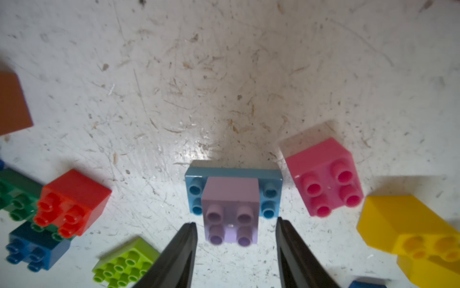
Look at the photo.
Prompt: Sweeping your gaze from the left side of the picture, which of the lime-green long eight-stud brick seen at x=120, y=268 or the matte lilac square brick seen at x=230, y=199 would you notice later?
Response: the matte lilac square brick

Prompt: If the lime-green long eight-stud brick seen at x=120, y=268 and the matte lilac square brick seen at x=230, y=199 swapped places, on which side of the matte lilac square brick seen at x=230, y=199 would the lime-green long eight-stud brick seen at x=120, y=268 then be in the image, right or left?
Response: right

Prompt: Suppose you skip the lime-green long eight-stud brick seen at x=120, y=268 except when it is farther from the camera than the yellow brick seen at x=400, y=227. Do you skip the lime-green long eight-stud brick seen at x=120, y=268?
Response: no

